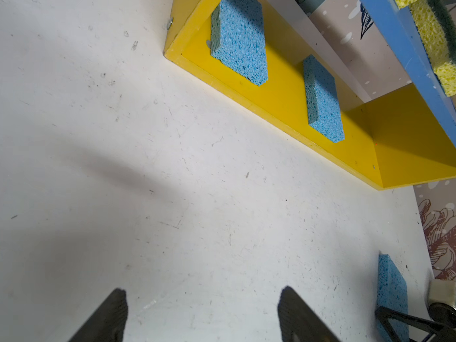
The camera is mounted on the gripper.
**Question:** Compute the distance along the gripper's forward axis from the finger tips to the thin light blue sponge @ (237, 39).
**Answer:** 21.7 cm.

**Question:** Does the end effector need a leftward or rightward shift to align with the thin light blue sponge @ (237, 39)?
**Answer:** Right.

